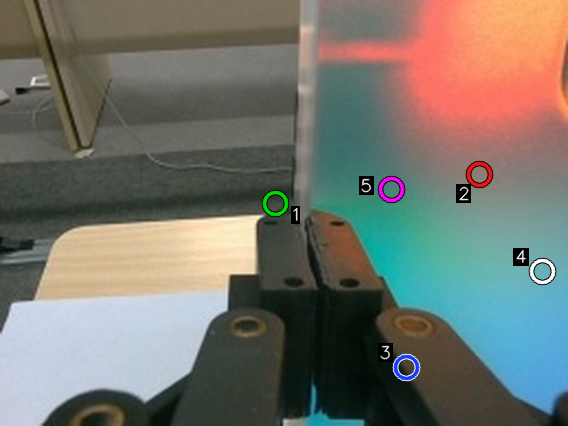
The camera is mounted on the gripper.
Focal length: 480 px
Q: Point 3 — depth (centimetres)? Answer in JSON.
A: {"value_cm": 6.2}
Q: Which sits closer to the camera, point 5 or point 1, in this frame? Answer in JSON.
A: {"value": "point 5"}
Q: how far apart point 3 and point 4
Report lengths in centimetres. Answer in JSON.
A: {"value_cm": 12.8}
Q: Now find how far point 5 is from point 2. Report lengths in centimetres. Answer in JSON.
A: {"value_cm": 2.8}
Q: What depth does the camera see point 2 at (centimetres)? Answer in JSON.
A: {"value_cm": 15.4}
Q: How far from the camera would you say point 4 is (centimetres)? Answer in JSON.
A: {"value_cm": 16.7}
